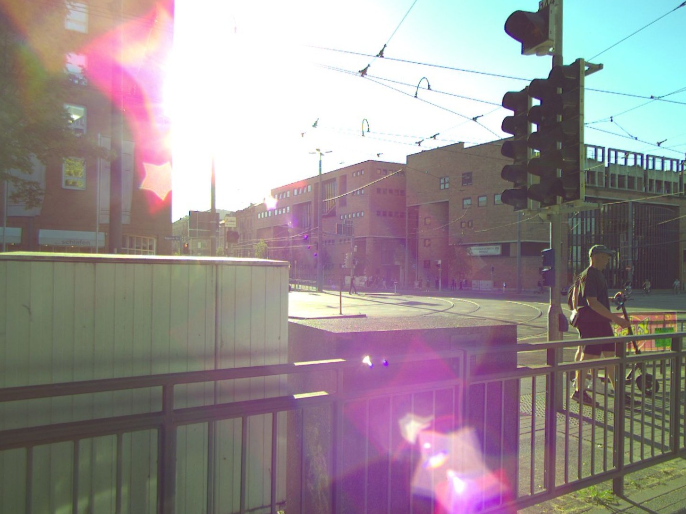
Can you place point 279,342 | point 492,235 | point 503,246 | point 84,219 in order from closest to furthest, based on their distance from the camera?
point 279,342, point 84,219, point 492,235, point 503,246

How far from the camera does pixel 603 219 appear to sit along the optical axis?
6677 centimetres

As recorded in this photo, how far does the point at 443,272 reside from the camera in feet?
243

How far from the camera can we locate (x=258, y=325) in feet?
44.2

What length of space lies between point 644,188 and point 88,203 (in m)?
77.6

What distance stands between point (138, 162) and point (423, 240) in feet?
193

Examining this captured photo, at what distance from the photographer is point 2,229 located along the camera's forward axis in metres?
22.8

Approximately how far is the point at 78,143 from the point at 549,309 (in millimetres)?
12386

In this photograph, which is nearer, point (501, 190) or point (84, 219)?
point (501, 190)

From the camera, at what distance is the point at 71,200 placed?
81.0ft

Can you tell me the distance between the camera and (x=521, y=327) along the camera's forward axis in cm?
1391

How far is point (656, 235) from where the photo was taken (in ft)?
229

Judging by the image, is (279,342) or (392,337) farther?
(392,337)

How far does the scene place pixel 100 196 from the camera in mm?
21323

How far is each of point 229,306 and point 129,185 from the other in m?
7.44

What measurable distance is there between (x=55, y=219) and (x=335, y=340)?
20.7 metres

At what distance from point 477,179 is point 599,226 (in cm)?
1780

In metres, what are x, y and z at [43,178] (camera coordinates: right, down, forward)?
(-15.84, -3.99, 24.11)

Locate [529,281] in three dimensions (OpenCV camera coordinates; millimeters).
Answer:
(24921, 3221, 63209)

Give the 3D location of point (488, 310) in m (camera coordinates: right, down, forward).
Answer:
(6.39, 2.25, 20.62)

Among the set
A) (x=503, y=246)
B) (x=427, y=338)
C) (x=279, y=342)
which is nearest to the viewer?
(x=279, y=342)

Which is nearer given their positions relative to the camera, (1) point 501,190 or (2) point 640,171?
(1) point 501,190

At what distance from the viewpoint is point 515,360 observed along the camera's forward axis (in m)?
8.65
